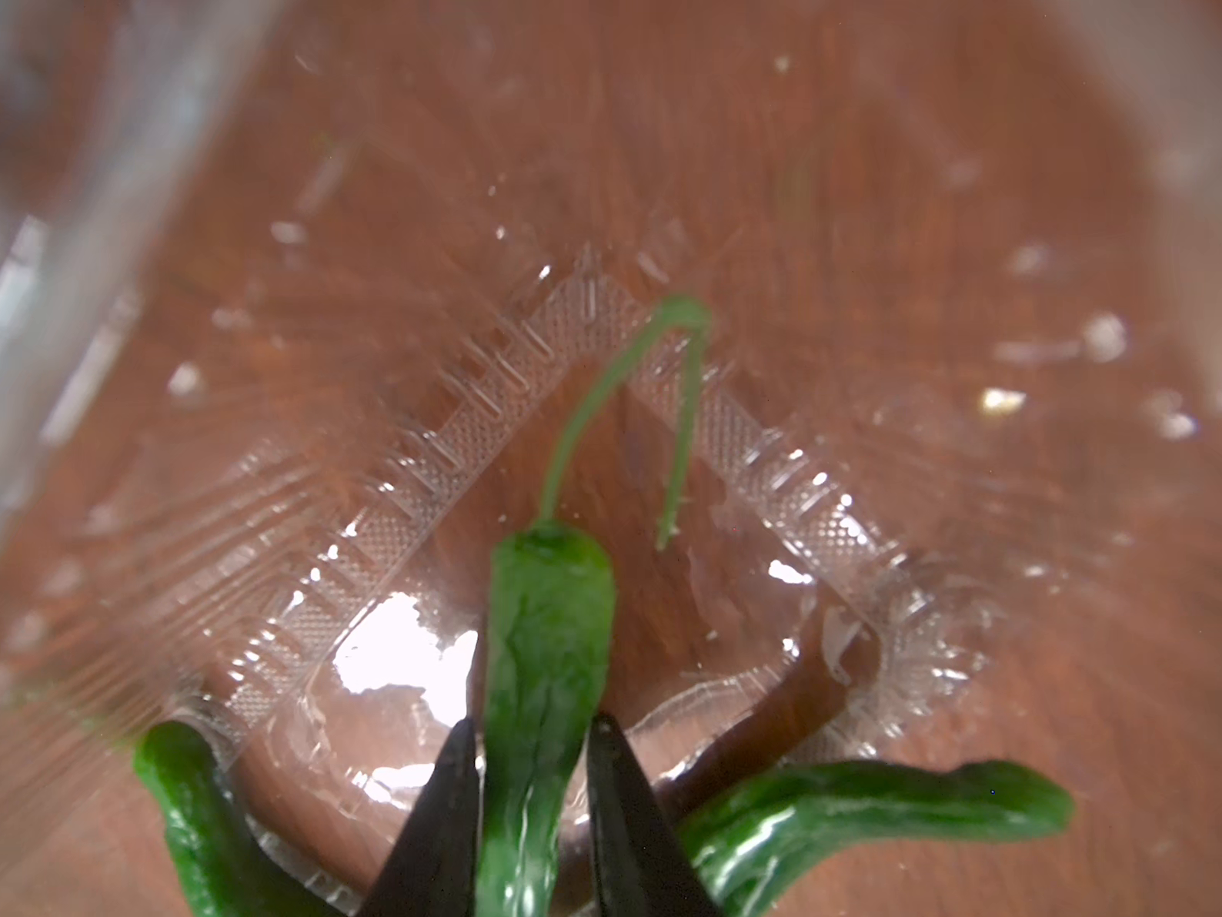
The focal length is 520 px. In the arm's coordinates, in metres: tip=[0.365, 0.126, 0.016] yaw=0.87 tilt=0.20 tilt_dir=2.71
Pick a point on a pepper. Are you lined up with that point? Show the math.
Pepper: pixel (797, 813)
Going straight down, the gripper lands at: (551, 754)
Gap right in the image: about 0.043 m
Gap up in the image: about -0.004 m
Image right, in the arm's axes = (cos(yaw), sin(yaw)) = (cos(0.87), sin(0.87)) = (0.645, 0.764)
Image up, in the arm's axes = (-sin(yaw), cos(yaw)) = (-0.764, 0.645)
Move = gap right * image right + gap up * image up = 0.043 * (0.645, 0.764) + (-0.004) * (-0.764, 0.645) = (0.031, 0.030) m
New position = tip + move = (0.365, 0.126) + (0.031, 0.030) = (0.396, 0.156) m
Length of the move = sqrt(0.031^2 + 0.030^2) = 0.043 m
Lined up (within 0.02 m)? 0.043 >= 0.02, so no
